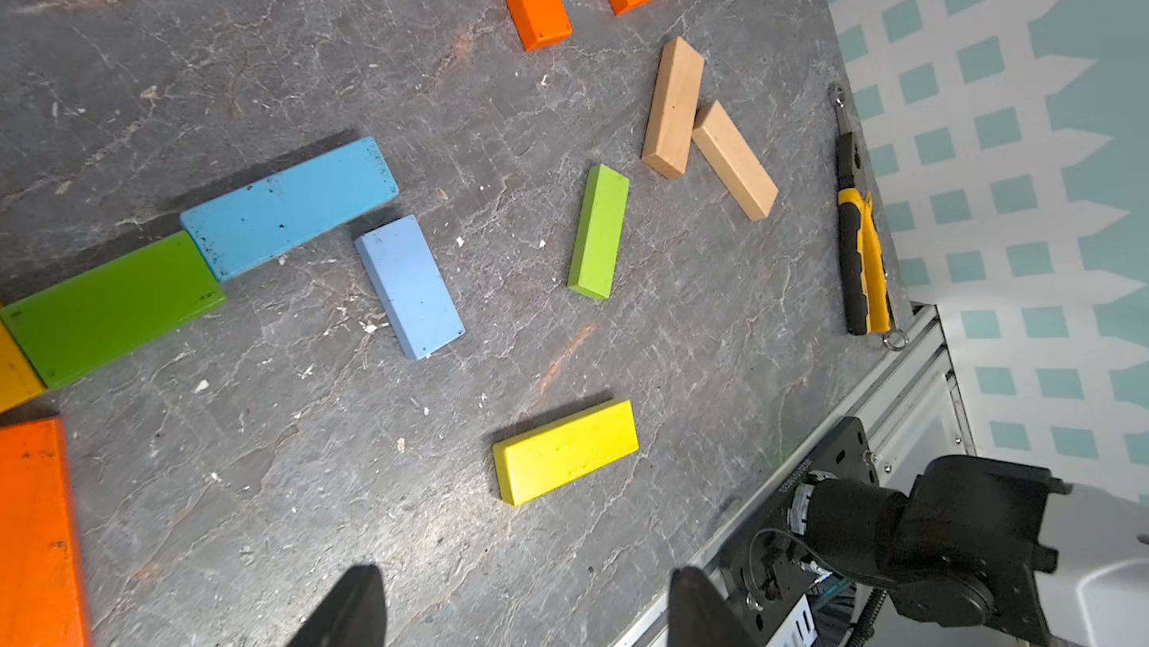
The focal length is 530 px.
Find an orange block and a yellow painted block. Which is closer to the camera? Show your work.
Orange block: pixel (9, 506), depth ~ 17.1 cm
Yellow painted block: pixel (554, 454), depth ~ 28.3 cm
Comparison: 17.1 < 28.3
Closer to the camera: orange block
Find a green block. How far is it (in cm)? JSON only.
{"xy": [114, 307], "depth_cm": 19.1}
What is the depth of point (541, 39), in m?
0.31
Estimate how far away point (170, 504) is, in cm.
20.5
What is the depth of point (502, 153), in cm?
30.2
